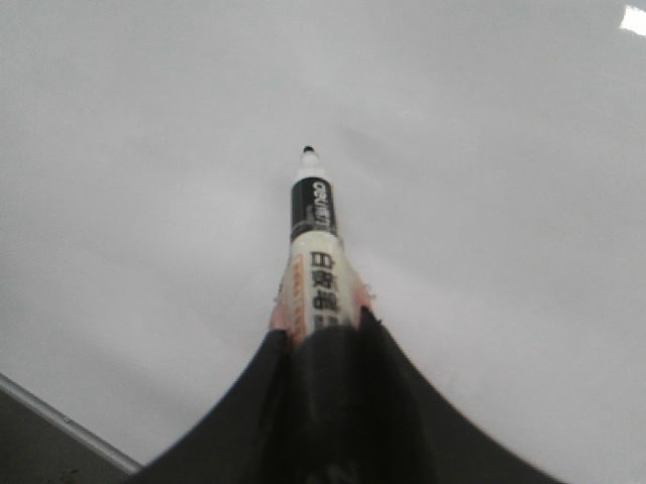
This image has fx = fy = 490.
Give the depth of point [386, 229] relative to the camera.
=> 9.2 in
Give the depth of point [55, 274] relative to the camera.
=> 14.0 in
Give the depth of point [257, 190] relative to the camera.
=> 10.2 in
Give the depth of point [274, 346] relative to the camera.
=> 4.1 in
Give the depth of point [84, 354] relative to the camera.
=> 14.4 in
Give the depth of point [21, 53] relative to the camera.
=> 12.1 in
